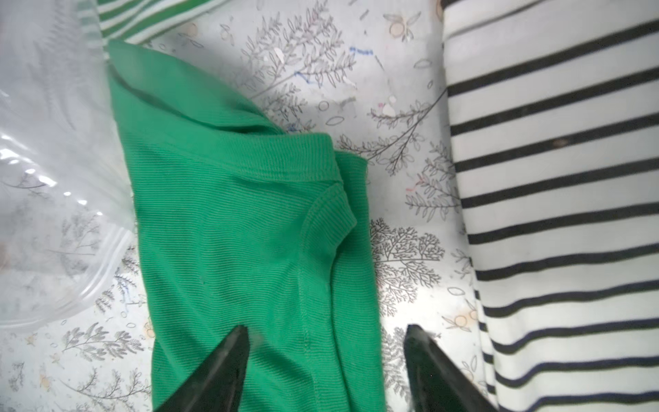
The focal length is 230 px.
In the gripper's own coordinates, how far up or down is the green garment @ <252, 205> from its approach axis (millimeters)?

up 27

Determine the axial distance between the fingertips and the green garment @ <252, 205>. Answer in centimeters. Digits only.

6.1

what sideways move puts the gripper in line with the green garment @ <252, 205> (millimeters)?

left 45

